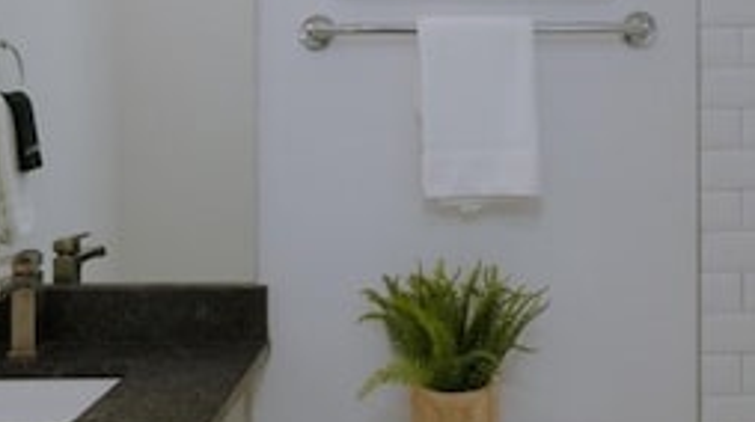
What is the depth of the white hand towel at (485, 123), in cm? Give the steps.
Edges: (473, 15), (479, 208)
True size: about 33.8 cm
Size in pixels = sqrt((479 - 473)^2 + (208 - 15)^2) = 193 px
Focal length: about 900 px
Distance from the camera = focal length * true size / size in pixels = 900 * 33.8 / 193 = 157.6 cm
